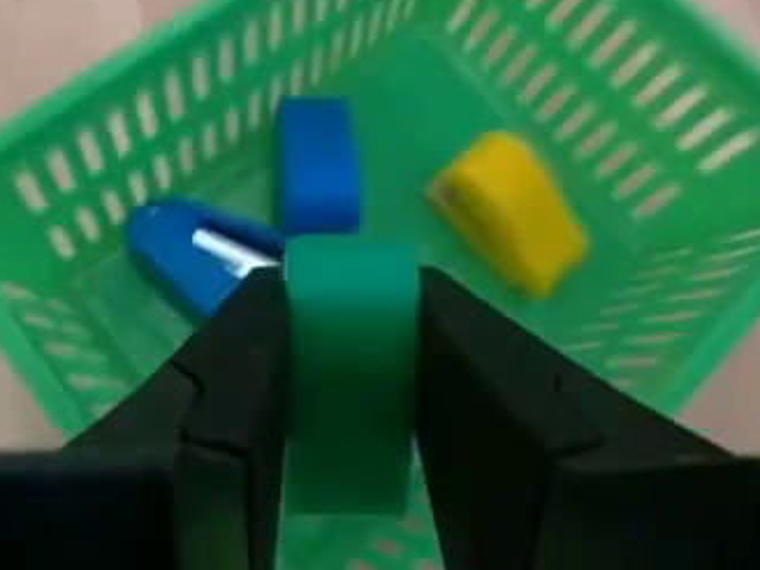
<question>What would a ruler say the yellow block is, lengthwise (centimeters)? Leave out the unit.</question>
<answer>3.9</answer>
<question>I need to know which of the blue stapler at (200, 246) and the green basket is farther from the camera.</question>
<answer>green basket</answer>
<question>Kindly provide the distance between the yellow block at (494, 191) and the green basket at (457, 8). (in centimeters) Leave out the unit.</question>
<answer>5.9</answer>
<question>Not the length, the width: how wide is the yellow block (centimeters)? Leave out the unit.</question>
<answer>2.4</answer>
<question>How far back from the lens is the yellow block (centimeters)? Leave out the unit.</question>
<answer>17.2</answer>
